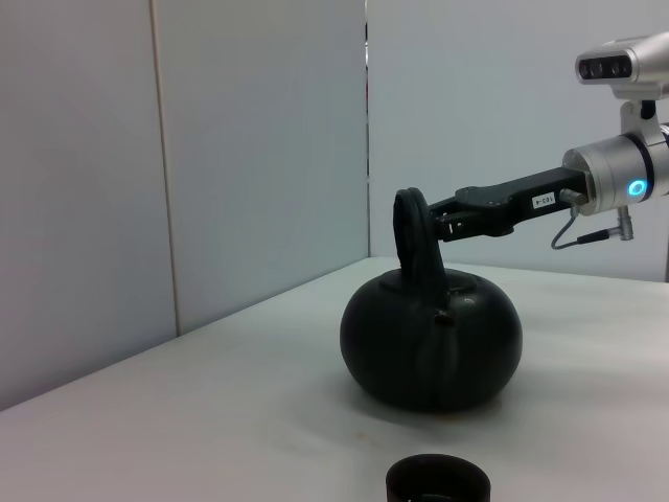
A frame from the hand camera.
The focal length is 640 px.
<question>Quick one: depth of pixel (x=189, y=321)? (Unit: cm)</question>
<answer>Depth: 65.2 centimetres.</answer>
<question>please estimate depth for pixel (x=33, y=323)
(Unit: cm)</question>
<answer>50.2 centimetres, roughly.</answer>
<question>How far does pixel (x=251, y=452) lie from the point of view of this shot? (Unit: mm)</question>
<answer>I'd estimate 408 millimetres.</answer>
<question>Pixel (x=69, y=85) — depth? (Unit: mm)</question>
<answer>Somewhere near 503 millimetres.</answer>
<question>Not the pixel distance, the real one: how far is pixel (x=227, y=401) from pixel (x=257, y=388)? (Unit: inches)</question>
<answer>Estimated: 1.2 inches.</answer>
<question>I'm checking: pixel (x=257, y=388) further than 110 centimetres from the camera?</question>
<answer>No.</answer>
